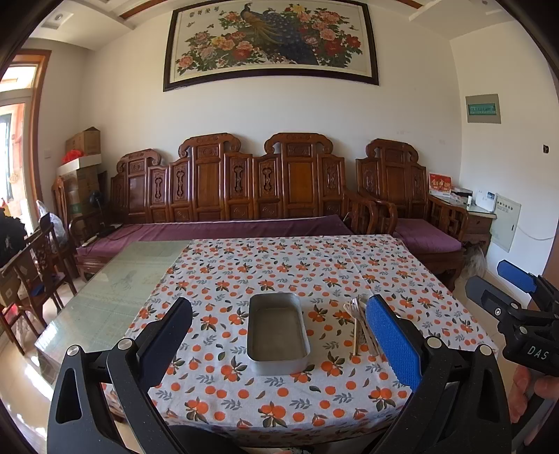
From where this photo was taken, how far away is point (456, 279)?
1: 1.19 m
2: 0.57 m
1
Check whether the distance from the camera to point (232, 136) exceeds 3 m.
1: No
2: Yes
1
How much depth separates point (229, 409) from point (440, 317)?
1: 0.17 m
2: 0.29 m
1
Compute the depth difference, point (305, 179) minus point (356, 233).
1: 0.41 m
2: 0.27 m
2
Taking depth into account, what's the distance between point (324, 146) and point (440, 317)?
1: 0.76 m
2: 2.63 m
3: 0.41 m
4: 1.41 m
4
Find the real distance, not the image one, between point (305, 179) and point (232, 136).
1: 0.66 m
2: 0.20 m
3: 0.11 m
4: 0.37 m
1
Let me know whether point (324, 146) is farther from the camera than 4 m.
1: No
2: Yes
1
